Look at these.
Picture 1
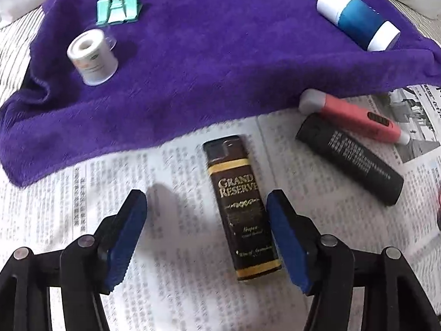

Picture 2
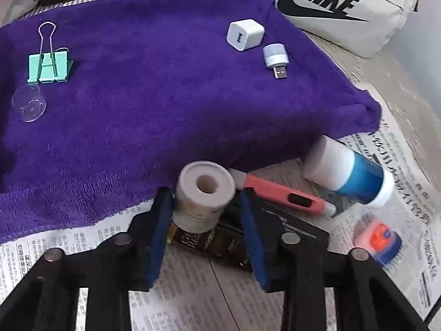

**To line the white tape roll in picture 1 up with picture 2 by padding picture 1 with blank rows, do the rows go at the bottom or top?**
top

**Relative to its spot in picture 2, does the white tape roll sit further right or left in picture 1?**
left

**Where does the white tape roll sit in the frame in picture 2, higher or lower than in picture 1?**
lower

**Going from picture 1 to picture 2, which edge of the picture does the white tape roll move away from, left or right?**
left

